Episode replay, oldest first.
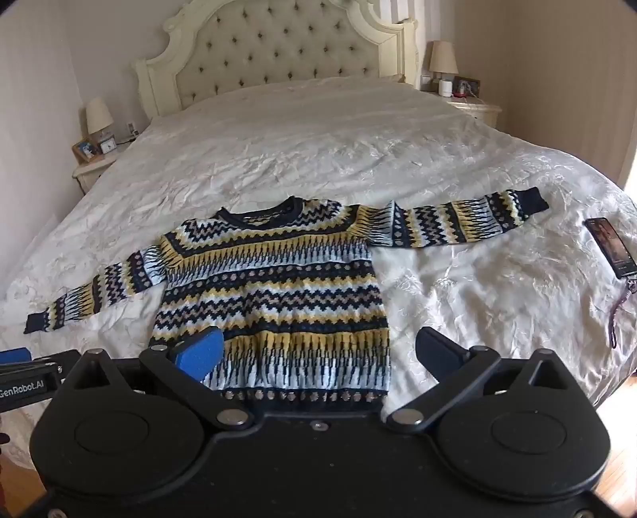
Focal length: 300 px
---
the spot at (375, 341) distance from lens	386 millimeters
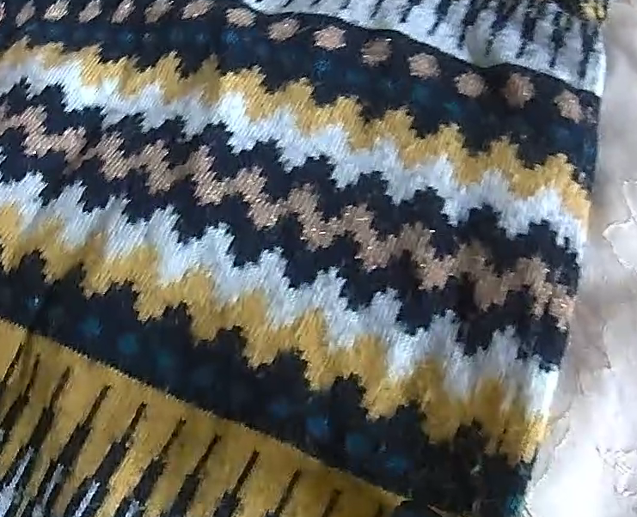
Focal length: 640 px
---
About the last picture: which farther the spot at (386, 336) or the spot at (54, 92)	the spot at (54, 92)
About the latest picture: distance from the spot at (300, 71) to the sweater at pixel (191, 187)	55 millimeters
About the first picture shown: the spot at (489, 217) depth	529 millimeters
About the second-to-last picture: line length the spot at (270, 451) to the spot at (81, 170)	2136 millimeters
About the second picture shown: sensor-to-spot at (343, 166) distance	187 millimeters
